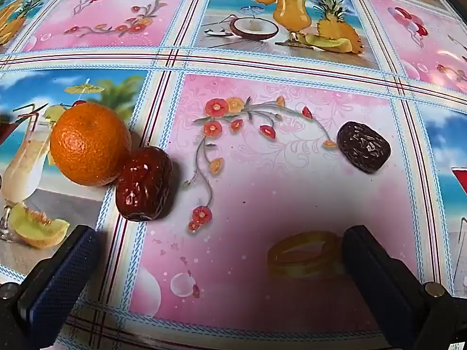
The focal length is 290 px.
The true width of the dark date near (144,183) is 2.1 cm.
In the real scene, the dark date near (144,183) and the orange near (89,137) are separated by 2.9 cm, point to point.
